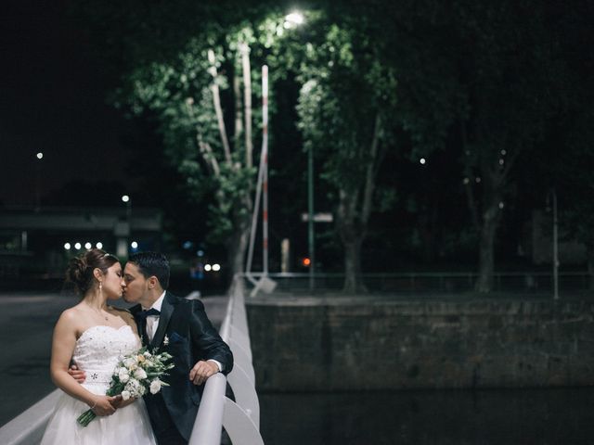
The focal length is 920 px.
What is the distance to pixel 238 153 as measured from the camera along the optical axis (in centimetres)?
3219

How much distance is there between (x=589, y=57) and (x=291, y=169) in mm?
17202

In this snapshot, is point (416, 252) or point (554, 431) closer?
point (554, 431)

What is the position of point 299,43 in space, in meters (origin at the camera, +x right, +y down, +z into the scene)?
(0.08, -5.90, 30.11)

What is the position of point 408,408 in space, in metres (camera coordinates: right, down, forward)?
(2.95, 4.91, 24.17)

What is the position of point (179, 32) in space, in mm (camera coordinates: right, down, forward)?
(-3756, -6072, 29312)

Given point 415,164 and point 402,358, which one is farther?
point 415,164

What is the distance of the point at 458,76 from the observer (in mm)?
31688

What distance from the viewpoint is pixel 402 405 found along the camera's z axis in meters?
24.4

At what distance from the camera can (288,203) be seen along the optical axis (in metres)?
45.2

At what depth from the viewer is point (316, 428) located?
2180cm

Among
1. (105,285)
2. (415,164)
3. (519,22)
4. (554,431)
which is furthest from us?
(415,164)

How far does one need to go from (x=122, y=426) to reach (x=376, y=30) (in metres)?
25.4

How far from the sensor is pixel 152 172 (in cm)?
4966

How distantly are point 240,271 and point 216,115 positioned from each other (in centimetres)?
566

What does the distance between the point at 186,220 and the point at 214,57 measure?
17273 millimetres

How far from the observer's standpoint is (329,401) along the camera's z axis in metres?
24.5

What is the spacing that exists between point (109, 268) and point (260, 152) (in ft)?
117

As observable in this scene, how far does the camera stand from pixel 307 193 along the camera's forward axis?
139 ft

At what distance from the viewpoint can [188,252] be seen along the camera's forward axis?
5597cm

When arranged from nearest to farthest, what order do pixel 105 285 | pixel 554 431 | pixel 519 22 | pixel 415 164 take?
pixel 105 285, pixel 554 431, pixel 519 22, pixel 415 164

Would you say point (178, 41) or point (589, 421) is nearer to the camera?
point (589, 421)

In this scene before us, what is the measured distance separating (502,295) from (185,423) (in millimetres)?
26975
